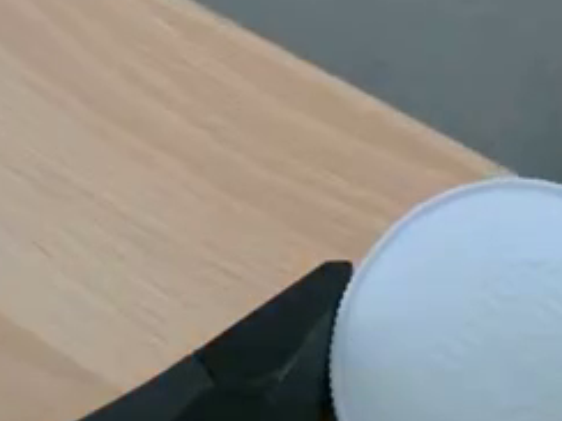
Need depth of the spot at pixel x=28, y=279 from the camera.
The camera is 178 mm from the spot at pixel x=28, y=279.
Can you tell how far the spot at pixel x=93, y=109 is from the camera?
Its depth is about 191 mm.
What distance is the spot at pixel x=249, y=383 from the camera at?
Close to 71 mm.
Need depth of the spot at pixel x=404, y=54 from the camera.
1321 mm, roughly.
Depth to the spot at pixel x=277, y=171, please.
About 180 mm from the camera.
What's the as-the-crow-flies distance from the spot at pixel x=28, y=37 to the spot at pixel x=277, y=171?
I'd say 73 mm.
